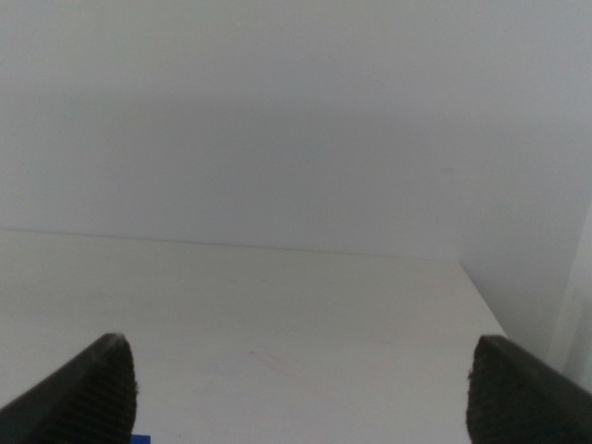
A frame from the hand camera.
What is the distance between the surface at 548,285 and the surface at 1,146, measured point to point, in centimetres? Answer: about 66.5 centimetres
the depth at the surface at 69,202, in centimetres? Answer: about 65.0 centimetres
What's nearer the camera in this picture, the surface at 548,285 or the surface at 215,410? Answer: the surface at 215,410
